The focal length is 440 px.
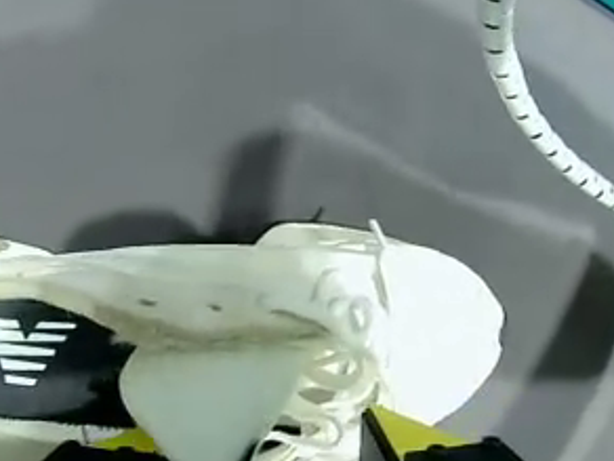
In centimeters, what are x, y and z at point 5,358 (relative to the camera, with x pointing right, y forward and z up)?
(-10.9, 13.0, -4.6)

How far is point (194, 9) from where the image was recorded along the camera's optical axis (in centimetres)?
19.6

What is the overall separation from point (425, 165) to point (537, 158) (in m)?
0.103

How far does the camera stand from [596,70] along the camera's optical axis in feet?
1.050

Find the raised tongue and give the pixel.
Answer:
(198, 398)

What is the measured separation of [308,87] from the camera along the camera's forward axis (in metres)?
0.218

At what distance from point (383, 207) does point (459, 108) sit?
0.084 meters

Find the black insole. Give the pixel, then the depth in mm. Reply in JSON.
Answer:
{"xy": [9, 356], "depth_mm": 130}

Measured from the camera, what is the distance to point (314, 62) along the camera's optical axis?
219 millimetres

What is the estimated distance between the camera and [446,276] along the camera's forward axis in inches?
7.21

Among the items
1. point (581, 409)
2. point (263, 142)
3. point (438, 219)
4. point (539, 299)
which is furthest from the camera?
point (581, 409)

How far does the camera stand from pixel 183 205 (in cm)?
19.5

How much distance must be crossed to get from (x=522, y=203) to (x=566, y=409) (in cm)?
18.0

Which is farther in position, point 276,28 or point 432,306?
point 276,28

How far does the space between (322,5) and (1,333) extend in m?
0.219

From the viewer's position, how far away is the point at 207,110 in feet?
0.652

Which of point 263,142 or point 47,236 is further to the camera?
point 263,142

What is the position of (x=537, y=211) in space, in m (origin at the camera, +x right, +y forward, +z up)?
(0.160, 0.280, 0.014)

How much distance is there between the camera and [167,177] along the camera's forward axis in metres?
0.192
